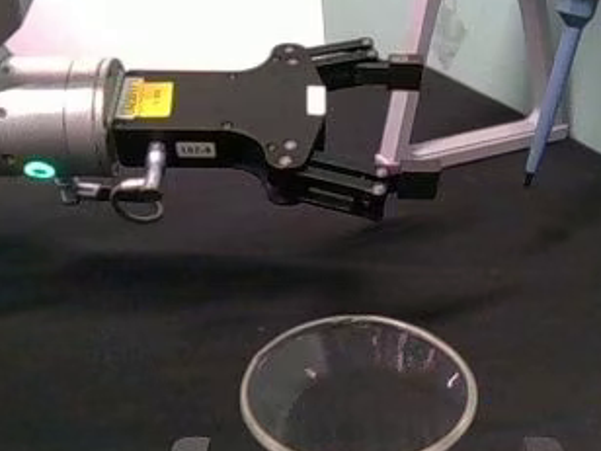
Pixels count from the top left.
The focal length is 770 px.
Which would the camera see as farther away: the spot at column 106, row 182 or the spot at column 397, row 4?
The spot at column 397, row 4

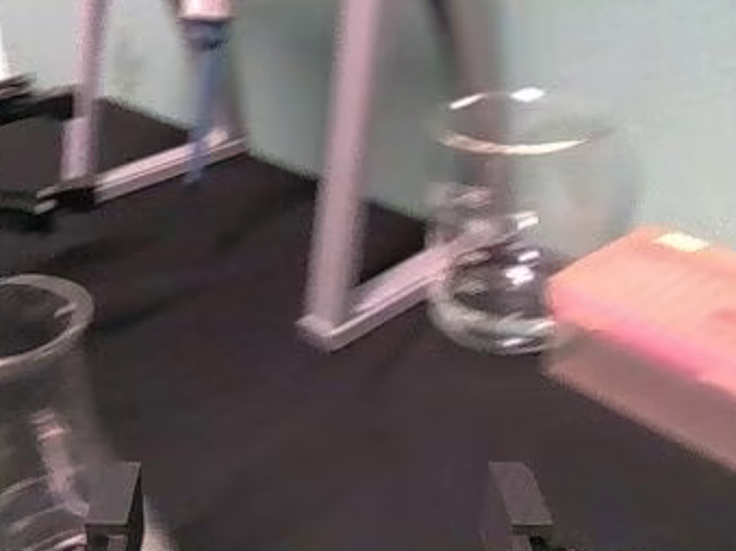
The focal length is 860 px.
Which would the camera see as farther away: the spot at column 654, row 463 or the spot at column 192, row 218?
The spot at column 192, row 218

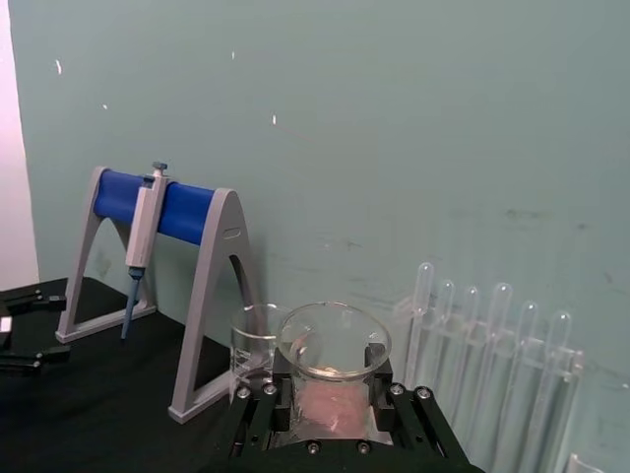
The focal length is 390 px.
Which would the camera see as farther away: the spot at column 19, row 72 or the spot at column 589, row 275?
The spot at column 19, row 72

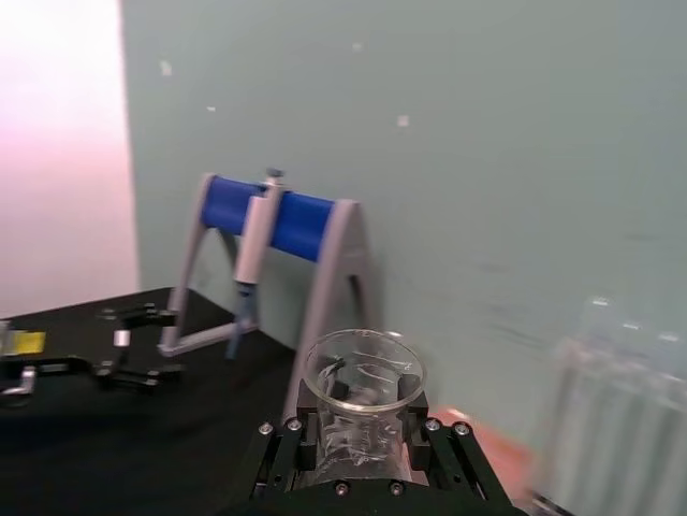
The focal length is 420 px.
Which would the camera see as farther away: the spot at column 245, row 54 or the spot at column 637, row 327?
The spot at column 245, row 54

